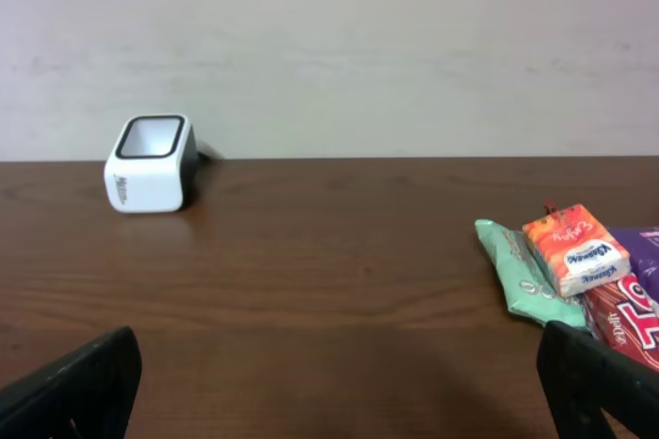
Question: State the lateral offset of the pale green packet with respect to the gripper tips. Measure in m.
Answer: 0.157 m right

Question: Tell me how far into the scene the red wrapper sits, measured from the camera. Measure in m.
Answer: 0.281 m

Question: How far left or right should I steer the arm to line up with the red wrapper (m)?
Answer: 0.207 m right

